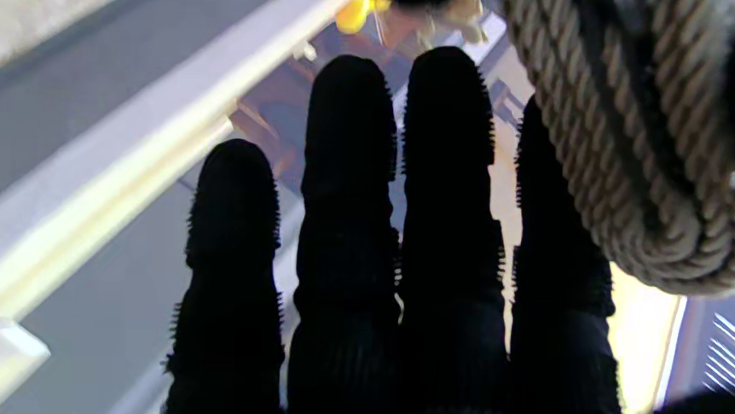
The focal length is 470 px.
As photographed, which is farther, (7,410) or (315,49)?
(315,49)

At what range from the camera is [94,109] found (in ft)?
1.28

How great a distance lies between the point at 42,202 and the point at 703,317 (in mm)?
655

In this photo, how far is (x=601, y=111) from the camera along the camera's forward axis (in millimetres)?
79

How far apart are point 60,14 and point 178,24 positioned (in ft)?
0.28

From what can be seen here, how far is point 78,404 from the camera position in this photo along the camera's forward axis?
332mm

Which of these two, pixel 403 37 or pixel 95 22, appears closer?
pixel 95 22

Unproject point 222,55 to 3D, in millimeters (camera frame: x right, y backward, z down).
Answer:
(-130, -435, -140)

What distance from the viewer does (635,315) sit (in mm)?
482

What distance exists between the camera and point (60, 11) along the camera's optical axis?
0.39 meters

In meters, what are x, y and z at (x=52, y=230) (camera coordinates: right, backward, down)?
(-0.219, -0.358, 0.015)

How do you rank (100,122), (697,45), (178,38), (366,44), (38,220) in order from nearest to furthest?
1. (697,45)
2. (38,220)
3. (100,122)
4. (178,38)
5. (366,44)

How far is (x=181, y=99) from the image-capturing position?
41.1 centimetres

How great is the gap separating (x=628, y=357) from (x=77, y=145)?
53.6 centimetres

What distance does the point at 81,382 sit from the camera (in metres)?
0.34

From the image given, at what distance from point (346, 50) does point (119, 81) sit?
202 millimetres

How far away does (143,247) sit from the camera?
37.0 cm

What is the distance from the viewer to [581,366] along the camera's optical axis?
0.10 m

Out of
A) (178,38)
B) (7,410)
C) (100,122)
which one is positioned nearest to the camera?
(7,410)

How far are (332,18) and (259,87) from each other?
11.7cm

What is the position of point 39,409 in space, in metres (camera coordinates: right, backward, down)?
(-0.203, -0.326, 0.125)

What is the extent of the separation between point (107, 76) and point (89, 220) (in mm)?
123

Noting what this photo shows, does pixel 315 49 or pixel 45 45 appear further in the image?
pixel 315 49
